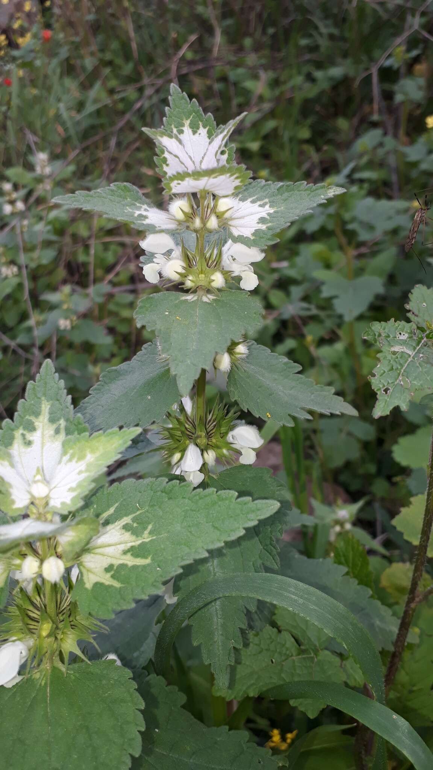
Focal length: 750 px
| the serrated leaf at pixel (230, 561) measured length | 7.4 cm |
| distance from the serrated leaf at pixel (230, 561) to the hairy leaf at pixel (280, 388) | 6.1 cm |
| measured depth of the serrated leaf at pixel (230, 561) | 25.4 cm |
